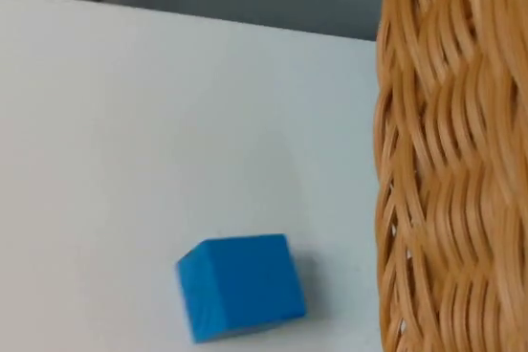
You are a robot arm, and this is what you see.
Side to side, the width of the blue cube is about 3 inches.
